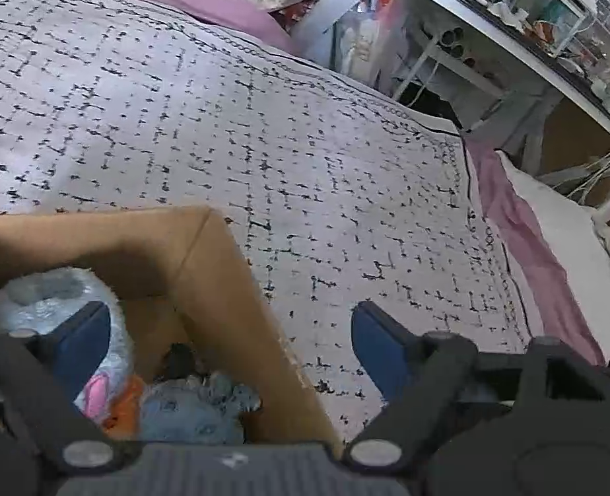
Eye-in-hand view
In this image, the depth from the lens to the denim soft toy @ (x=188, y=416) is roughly 9.8 inches.
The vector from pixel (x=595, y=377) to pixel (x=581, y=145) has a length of 56.1 inches.
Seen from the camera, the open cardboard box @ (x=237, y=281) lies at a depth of 11.3 inches.
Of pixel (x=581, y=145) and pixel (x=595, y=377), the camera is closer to pixel (x=595, y=377).
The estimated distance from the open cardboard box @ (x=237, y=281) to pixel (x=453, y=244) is 15.2 inches.
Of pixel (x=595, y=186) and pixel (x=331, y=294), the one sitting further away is pixel (x=595, y=186).
